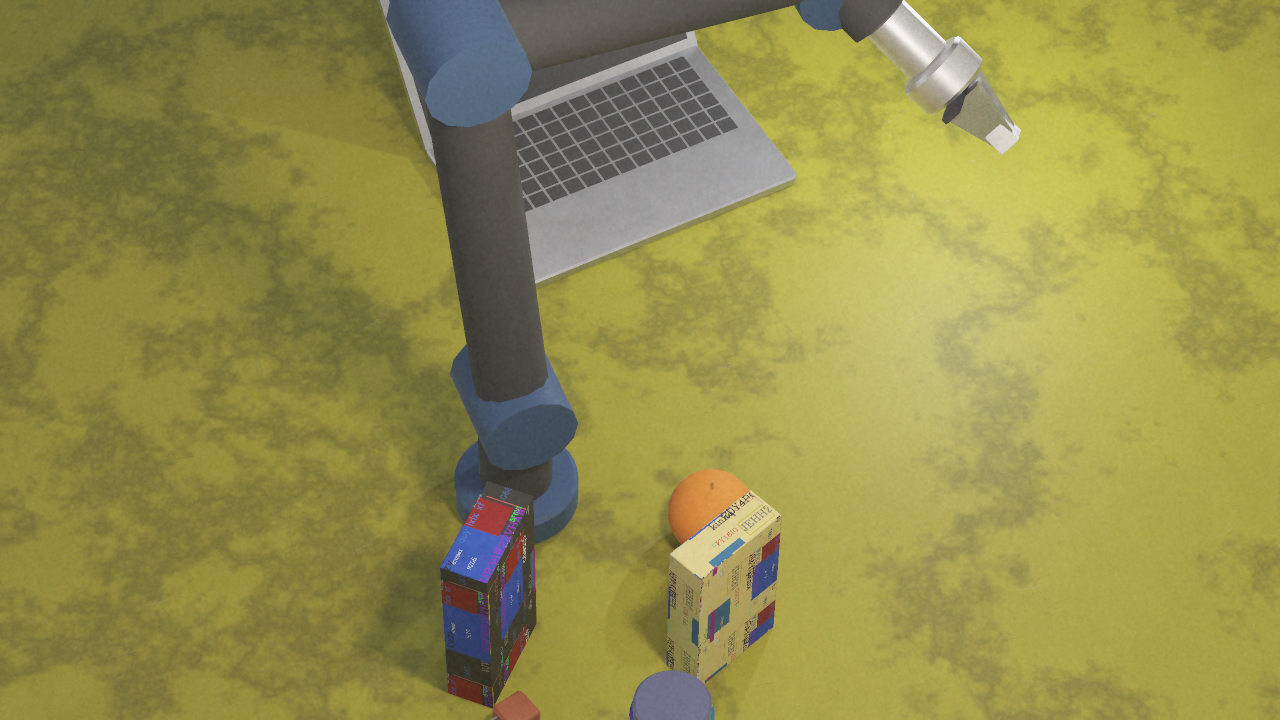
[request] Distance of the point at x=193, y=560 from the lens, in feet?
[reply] 9.4
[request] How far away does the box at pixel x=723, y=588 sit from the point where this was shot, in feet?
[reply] 8.8
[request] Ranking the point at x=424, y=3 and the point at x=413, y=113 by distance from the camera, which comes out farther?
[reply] point at x=413, y=113
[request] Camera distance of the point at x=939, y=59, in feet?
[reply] 9.0
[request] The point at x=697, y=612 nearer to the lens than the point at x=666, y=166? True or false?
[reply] true
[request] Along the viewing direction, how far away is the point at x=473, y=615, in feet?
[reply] 8.7
